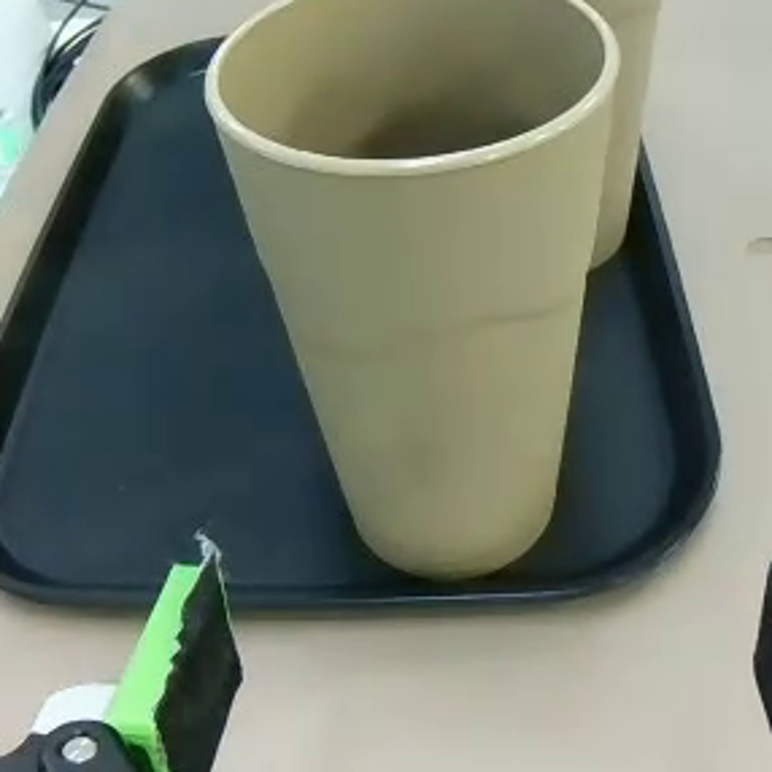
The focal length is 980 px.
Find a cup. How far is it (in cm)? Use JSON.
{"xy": [411, 117], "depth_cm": 25.7}
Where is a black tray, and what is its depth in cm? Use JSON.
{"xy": [136, 417], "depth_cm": 33.9}
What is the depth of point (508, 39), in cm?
23.5
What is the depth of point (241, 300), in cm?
38.1
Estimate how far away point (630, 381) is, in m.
0.338
